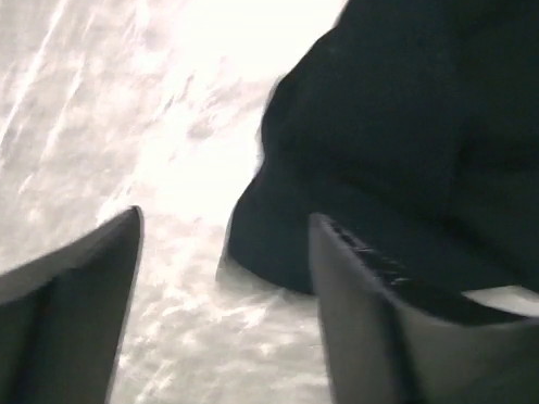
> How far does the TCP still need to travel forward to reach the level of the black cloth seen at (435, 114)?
The black cloth seen at (435, 114) is 93 millimetres ahead.
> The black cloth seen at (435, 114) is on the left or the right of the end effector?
Right for the black cloth seen at (435, 114).
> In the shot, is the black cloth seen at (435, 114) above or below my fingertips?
In the shot, the black cloth seen at (435, 114) is above the fingertips.
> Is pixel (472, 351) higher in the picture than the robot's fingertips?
No.
